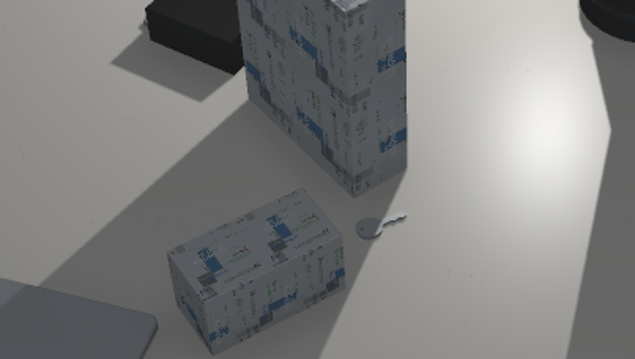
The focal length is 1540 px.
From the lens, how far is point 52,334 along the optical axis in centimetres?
127.9

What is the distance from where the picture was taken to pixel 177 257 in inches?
49.22

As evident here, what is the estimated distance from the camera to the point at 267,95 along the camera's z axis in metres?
1.43

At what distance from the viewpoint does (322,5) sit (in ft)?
4.09

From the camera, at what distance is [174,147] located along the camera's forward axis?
143.5cm

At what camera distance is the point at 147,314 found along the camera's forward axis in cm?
128.8

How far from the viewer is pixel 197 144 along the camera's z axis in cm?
143.7

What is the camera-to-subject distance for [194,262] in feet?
4.09

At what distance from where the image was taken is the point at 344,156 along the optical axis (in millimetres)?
1352
